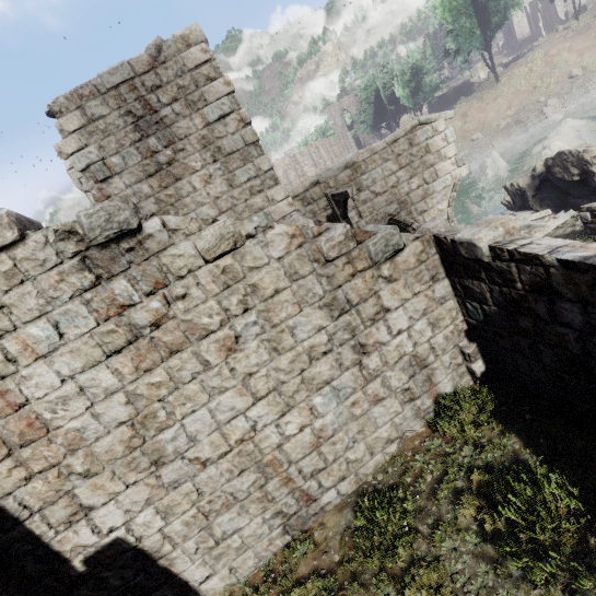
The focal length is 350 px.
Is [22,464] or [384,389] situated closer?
[22,464]

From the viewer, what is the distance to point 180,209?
9.72 metres

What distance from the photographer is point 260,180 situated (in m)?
9.78

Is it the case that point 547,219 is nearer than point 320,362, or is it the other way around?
point 320,362

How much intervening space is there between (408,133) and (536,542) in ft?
35.3

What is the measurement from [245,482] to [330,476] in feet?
5.23

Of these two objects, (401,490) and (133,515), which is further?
(401,490)

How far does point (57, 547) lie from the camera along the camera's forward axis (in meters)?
5.49

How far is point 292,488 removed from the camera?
6405 millimetres

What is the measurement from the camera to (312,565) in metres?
6.00

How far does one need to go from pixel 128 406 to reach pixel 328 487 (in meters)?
3.87

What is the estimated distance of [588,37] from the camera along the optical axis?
33.6 metres

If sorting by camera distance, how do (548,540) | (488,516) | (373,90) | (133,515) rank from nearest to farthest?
1. (548,540)
2. (488,516)
3. (133,515)
4. (373,90)

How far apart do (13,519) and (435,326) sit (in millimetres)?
7407

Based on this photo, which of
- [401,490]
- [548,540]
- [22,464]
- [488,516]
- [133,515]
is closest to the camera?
[548,540]

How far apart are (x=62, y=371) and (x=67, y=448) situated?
3.87 feet

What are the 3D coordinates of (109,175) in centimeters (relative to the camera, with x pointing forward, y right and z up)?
(922, -478, 315)

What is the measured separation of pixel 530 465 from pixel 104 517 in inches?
254

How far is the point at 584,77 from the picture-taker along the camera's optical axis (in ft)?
105

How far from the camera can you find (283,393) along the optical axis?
19.8 ft

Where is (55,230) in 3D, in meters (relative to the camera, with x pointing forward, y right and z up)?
(4.79, -3.18, 0.90)

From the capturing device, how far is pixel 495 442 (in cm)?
582

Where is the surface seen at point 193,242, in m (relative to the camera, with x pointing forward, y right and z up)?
(5.25, -1.53, 0.83)
